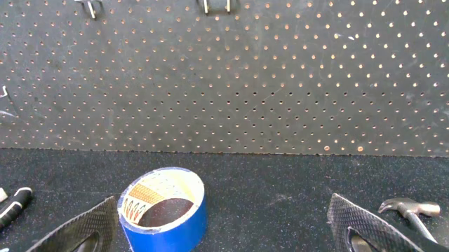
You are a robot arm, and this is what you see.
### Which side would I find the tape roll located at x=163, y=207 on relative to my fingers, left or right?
Easy: left.

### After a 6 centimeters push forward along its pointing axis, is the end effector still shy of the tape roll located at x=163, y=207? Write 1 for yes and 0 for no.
1

